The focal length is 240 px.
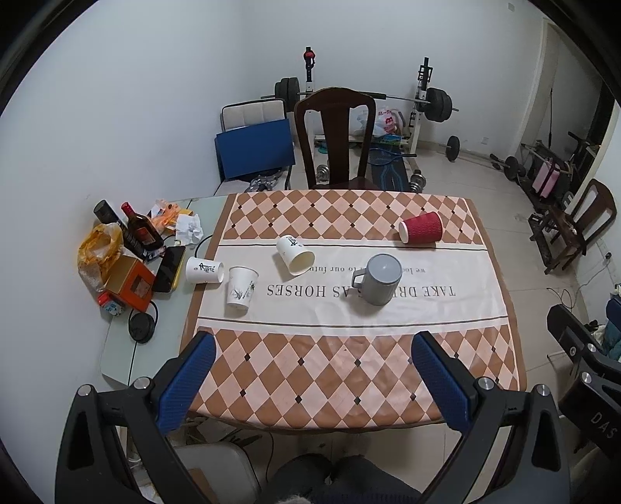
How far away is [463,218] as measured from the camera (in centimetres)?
68.0

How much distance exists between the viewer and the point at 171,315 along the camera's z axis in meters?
0.55

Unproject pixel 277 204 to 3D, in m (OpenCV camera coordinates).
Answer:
(-0.109, -0.185, 0.742)

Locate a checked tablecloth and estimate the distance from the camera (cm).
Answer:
(348,371), 45.8 cm

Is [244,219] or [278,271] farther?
[244,219]

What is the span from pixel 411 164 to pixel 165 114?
2.01 metres

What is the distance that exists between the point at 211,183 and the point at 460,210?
4.019 feet

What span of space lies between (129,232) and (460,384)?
805 mm

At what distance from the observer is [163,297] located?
0.58 m

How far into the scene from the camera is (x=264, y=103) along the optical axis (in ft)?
3.80

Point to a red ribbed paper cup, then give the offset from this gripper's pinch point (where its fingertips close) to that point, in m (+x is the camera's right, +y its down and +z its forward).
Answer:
(421, 228), offset (0.289, -0.125, 0.451)

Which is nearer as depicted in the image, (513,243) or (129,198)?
(129,198)

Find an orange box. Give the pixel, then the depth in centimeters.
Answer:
(130, 283), 49.1 centimeters

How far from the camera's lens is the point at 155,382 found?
67 mm

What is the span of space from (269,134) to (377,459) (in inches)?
70.76

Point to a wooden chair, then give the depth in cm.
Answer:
(335, 138), 110.2 cm

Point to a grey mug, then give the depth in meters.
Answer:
(379, 278), 0.470 meters

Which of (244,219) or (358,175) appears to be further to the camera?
(358,175)

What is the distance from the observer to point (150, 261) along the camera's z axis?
0.64 meters

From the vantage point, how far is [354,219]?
68.8cm

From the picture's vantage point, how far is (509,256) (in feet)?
4.68

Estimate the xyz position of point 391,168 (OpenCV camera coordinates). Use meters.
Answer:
(0.644, -0.763, 1.756)

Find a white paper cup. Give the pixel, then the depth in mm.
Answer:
(295, 255), 551 mm
